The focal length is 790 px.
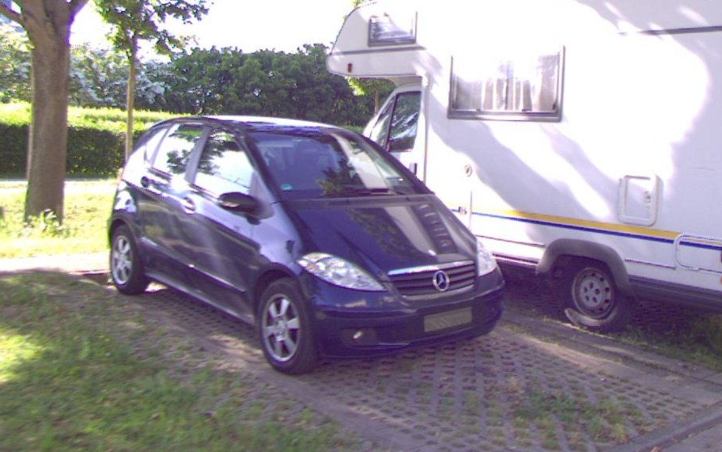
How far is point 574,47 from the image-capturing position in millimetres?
6296

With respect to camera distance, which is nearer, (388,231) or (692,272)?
(388,231)

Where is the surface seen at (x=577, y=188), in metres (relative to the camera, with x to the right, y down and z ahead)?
(1.80, -0.30, 6.38)

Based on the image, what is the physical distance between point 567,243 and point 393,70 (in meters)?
2.64

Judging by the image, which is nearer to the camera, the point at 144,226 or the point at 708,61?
the point at 708,61

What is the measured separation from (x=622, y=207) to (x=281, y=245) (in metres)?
2.72

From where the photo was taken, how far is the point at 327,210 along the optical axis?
17.4 ft

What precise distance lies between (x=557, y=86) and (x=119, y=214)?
4.01 meters

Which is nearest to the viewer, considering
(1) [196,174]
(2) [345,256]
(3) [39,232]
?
(2) [345,256]

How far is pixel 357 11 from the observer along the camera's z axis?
8.42 m

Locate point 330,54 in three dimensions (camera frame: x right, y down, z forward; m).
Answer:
(-0.34, -1.86, 8.78)

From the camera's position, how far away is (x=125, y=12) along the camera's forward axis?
1823 centimetres

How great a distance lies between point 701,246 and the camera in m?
5.56

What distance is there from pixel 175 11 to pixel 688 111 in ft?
53.0

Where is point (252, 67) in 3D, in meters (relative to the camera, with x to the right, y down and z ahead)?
(-6.72, -9.57, 49.19)

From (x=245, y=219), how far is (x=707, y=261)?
331cm

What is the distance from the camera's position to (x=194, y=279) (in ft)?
21.0

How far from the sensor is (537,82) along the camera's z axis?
22.0 ft

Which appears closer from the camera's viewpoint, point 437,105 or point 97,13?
point 437,105

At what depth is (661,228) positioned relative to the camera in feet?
19.0

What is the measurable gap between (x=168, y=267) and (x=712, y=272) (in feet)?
13.9

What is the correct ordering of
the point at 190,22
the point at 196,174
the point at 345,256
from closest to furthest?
1. the point at 345,256
2. the point at 196,174
3. the point at 190,22

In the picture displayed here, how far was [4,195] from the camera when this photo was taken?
46.1 ft
